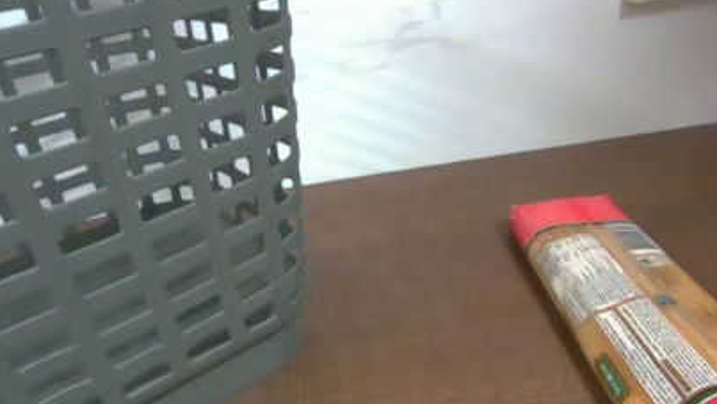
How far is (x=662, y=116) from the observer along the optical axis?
2.100 feet

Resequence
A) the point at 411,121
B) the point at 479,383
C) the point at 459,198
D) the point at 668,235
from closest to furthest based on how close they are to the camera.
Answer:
the point at 479,383 → the point at 668,235 → the point at 459,198 → the point at 411,121

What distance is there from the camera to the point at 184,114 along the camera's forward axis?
0.255m

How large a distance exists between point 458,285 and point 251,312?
16.7 cm

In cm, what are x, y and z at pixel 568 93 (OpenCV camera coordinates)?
(22.3, -11.4, 61.8)

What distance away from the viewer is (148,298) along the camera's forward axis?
27.9 cm

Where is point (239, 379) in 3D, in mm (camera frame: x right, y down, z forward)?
(-73, 109, 348)

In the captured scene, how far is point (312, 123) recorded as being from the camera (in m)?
0.604

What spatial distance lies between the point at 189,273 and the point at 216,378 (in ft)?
0.234

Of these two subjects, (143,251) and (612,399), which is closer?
(143,251)

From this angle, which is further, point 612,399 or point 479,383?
point 479,383

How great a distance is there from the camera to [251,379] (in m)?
0.355

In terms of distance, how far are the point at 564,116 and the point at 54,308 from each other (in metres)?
0.537

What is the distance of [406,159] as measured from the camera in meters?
0.632

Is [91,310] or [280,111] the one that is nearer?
[91,310]

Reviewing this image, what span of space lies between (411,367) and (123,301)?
0.175 meters

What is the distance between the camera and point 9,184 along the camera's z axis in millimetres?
218

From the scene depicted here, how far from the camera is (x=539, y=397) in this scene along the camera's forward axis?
317mm

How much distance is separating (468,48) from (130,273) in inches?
16.68

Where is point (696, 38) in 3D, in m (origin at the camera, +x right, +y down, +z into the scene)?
(0.352, -0.170, 0.606)

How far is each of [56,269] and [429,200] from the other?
37.3 centimetres

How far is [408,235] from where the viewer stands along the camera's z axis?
19.76 inches

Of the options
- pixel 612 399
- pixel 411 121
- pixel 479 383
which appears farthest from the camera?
pixel 411 121
